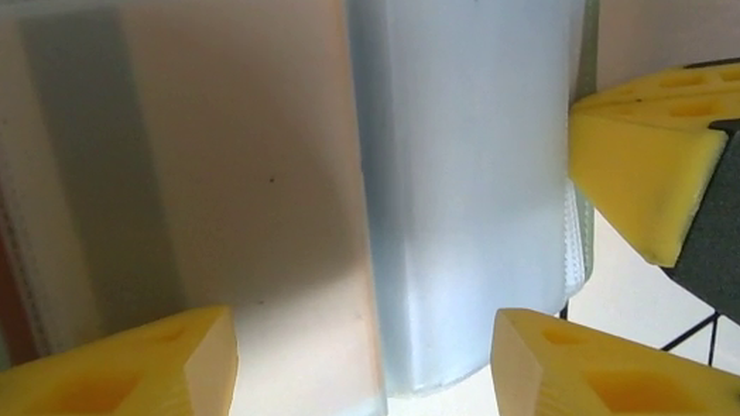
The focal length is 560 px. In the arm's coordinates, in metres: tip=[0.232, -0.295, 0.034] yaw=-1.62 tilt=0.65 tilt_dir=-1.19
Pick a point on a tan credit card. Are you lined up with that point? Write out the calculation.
Tan credit card: at (247, 184)
Where the gripper would land if it went straight down: (318, 297)
Offset right in the image ~ -0.013 m
Offset up in the image ~ 0.024 m
Image right, in the arm's axes = (cos(yaw), sin(yaw)) = (cos(-1.62), sin(-1.62)) = (-0.049, -0.999)
Image up, in the arm's axes = (-sin(yaw), cos(yaw)) = (0.999, -0.049)
Move = offset right * image right + offset up * image up = -0.013 * (-0.049, -0.999) + 0.024 * (0.999, -0.049) = (0.025, 0.012) m
Goal = tip + move = (0.232, -0.295) + (0.025, 0.012) = (0.257, -0.283) m
Length of the move = sqrt(0.025**2 + 0.012**2) = 0.028 m
Lined up (within 0.02 m)? 0.028 >= 0.02, so no
